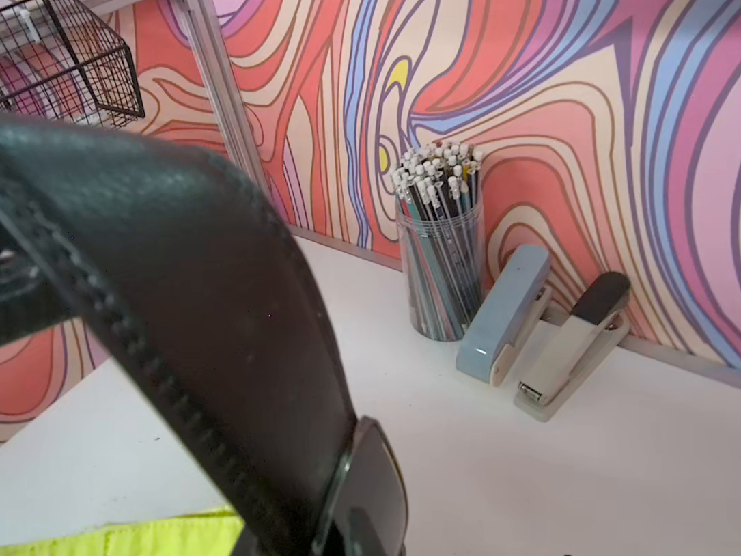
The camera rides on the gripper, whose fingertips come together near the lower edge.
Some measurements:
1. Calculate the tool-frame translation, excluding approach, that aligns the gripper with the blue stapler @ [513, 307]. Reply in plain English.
Aligning the claw with the blue stapler @ [513, 307] in the gripper frame takes 19.8 centimetres right and 14.4 centimetres down.
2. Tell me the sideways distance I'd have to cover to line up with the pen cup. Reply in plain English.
Measured left/right from the fingertips, the pen cup sits 12.1 centimetres right.
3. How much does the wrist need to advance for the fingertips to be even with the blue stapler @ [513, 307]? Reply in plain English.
Along the gripper's pointing direction, the blue stapler @ [513, 307] lies ahead of the fingertips by 33.4 centimetres.
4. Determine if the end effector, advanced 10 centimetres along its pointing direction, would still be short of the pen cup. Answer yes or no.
yes
